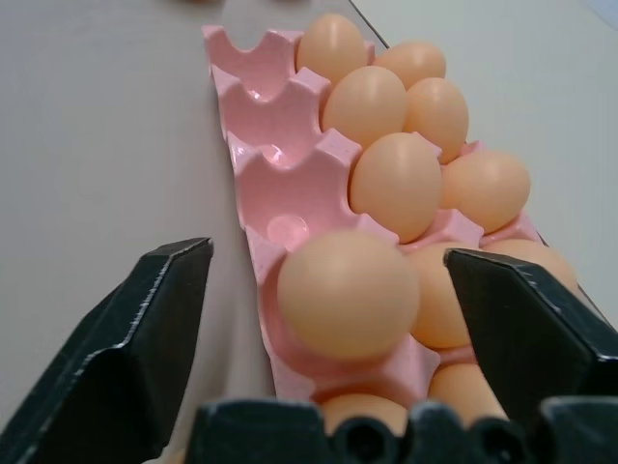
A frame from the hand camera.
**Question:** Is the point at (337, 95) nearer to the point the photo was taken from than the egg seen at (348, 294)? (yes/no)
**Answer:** no

